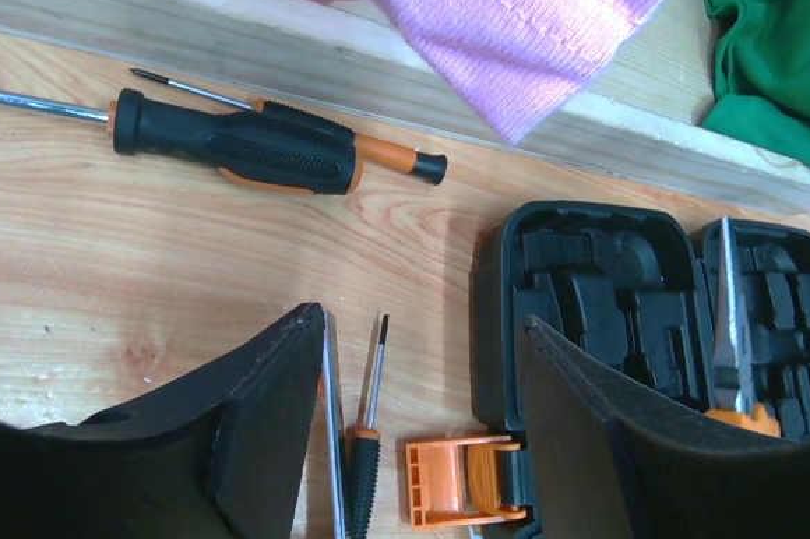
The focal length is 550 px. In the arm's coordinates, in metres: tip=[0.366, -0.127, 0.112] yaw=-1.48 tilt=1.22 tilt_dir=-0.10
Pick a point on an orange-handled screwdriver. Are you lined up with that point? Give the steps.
Orange-handled screwdriver: pixel (419, 164)
Spot straight below the gripper: (311, 358)
Offset right in the picture: about 0.040 m
Offset up in the picture: about 0.095 m
Picture right, in the arm's axes = (cos(yaw), sin(yaw)) = (cos(-1.48), sin(-1.48)) = (0.091, -0.996)
Picture up, in the arm's axes = (-sin(yaw), cos(yaw)) = (0.996, 0.091)
Move = offset right * picture right + offset up * picture up = 0.040 * (0.091, -0.996) + 0.095 * (0.996, 0.091) = (0.098, -0.031) m
Target = tip + move = (0.366, -0.127) + (0.098, -0.031) = (0.464, -0.158) m
Length of the move = sqrt(0.098^2 + (-0.031)^2) = 0.103 m
Lined up (within 0.02 m)? 0.103 >= 0.02, so no
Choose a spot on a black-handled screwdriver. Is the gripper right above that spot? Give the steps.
Black-handled screwdriver: pixel (264, 152)
Spot straight below the gripper: (311, 358)
Offset right in the picture: about -0.035 m
Offset up in the picture: about 0.074 m
Picture right, in the arm's axes = (cos(yaw), sin(yaw)) = (cos(-1.48), sin(-1.48)) = (0.091, -0.996)
Picture up, in the arm's axes = (-sin(yaw), cos(yaw)) = (0.996, 0.091)
Move = offset right * picture right + offset up * picture up = -0.035 * (0.091, -0.996) + 0.074 * (0.996, 0.091) = (0.071, 0.042) m
Target = tip + move = (0.366, -0.127) + (0.071, 0.042) = (0.437, -0.085) m
Length of the move = sqrt(0.071^2 + 0.042^2) = 0.082 m
Lined up (within 0.02 m)? 0.082 >= 0.02, so no
